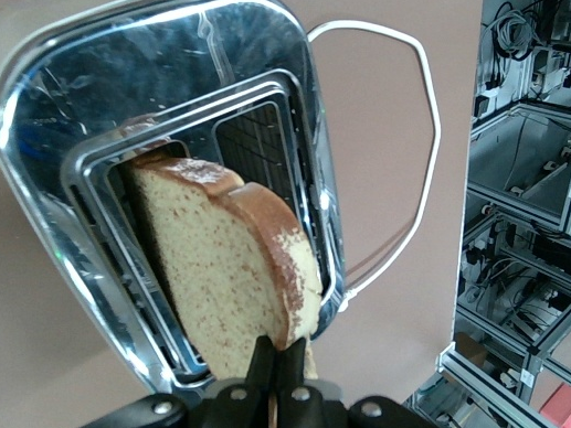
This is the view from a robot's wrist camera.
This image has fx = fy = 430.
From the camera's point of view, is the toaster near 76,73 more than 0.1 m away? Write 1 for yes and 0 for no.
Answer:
1
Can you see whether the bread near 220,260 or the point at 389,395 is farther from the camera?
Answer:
point at 389,395
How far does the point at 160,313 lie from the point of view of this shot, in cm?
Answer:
23.1
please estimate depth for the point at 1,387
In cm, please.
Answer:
38.9
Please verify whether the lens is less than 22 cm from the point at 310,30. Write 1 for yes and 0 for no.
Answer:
0
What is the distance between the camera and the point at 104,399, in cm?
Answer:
45.8
